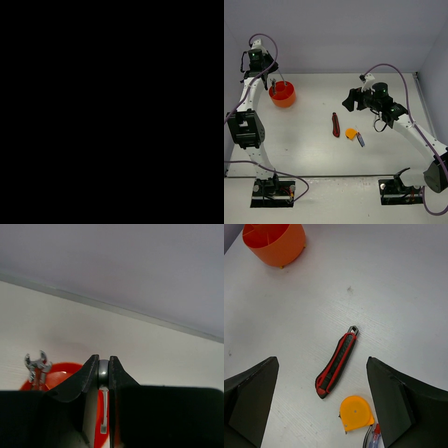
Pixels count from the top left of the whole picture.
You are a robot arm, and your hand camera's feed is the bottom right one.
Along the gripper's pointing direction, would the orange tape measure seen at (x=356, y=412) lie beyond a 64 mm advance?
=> no
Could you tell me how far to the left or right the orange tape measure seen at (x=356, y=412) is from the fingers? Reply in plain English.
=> From here, 63 mm right.
